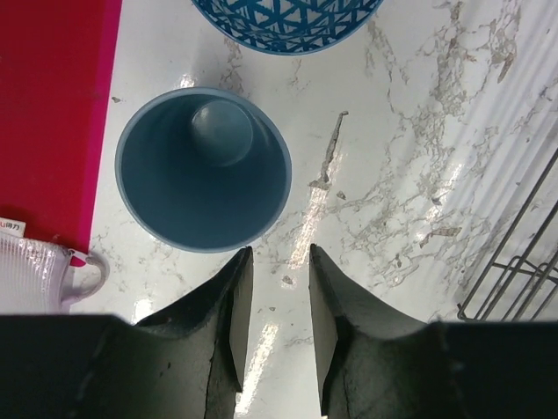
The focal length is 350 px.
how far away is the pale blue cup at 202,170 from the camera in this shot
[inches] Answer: 9.8
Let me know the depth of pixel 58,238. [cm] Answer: 27.0
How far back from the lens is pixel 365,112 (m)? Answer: 0.255
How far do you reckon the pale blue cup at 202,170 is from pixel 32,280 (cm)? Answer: 16.3
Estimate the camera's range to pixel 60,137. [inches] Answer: 9.5
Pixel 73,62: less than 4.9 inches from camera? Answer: no
